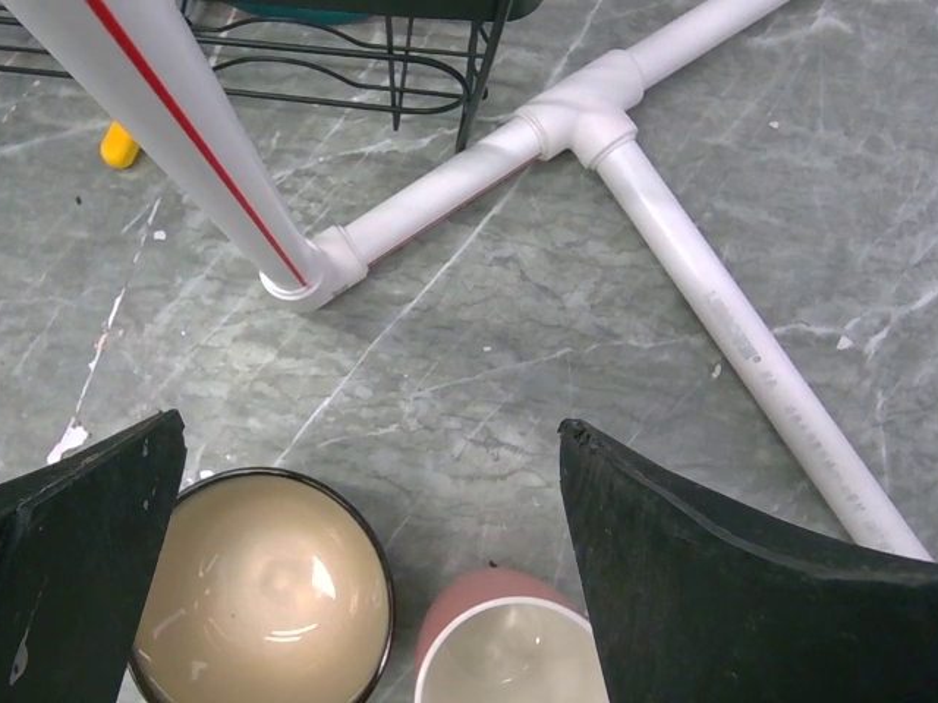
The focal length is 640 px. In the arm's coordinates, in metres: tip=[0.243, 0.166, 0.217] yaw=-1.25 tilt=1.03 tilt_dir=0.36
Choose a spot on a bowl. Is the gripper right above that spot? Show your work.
Bowl: at (264, 629)
Spot straight below the gripper: (402, 440)
Error right in the picture ≈ -0.072 m
Error up in the picture ≈ -0.098 m
Picture right, in the arm's axes = (cos(yaw), sin(yaw)) = (cos(-1.25), sin(-1.25)) = (0.315, -0.949)
Picture up, in the arm's axes = (-sin(yaw), cos(yaw)) = (0.949, 0.315)
Move = error right · picture right + error up · picture up = -0.072 · (0.315, -0.949) + (-0.098) · (0.949, 0.315) = (-0.116, 0.037) m
Target = tip + move = (0.243, 0.166) + (-0.116, 0.037) = (0.127, 0.203) m
Length of the move = √((-0.116)² + 0.037²) = 0.122 m
Lined up (within 0.02 m)? 0.122 ≥ 0.02, so no
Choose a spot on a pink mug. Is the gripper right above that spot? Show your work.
Pink mug: at (506, 640)
Spot straight below the gripper: (402, 440)
Error right in the picture ≈ 0.056 m
Error up in the picture ≈ -0.105 m
Picture right, in the arm's axes = (cos(yaw), sin(yaw)) = (cos(-1.25), sin(-1.25)) = (0.315, -0.949)
Picture up, in the arm's axes = (-sin(yaw), cos(yaw)) = (0.949, 0.315)
Move = error right · picture right + error up · picture up = 0.056 · (0.315, -0.949) + (-0.105) · (0.949, 0.315) = (-0.082, -0.086) m
Target = tip + move = (0.243, 0.166) + (-0.082, -0.086) = (0.161, 0.080) m
Length of the move = √((-0.082)² + (-0.086)²) = 0.119 m
Lined up (within 0.02 m)? 0.119 ≥ 0.02, so no
